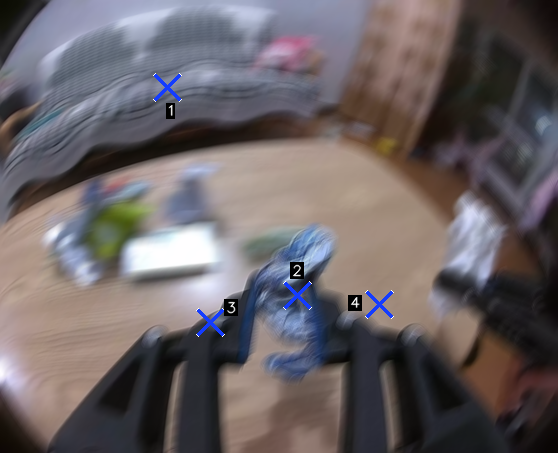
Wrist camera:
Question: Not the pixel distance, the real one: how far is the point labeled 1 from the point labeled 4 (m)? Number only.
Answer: 0.966

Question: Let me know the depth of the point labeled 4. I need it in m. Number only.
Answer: 0.226

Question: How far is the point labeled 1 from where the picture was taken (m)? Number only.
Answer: 0.645

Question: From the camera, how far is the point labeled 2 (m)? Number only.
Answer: 0.106

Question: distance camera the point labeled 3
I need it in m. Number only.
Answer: 0.074

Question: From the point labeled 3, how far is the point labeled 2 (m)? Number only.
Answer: 0.048

